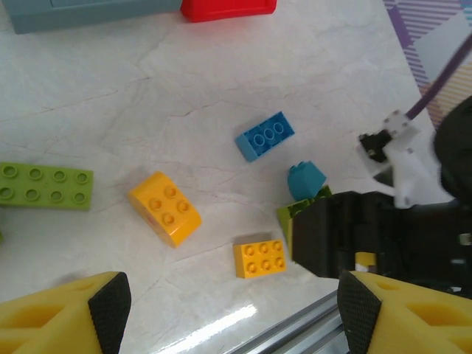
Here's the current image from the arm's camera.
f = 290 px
Suppose the slanted yellow brick near <164, 207> is centered in the frame; which way should the camera turn to center the blue brick near <265, 135> instead, left or right?
Answer:
Right
Which direction word would mislead someone about where the smaller yellow brick near <260, 257> is relative to the long green brick near <44, 186>, left or right?
Answer:
Left
Would a person facing the camera see the long green brick near <44, 186> to the right of the slanted yellow brick near <164, 207>?
Answer:
Yes
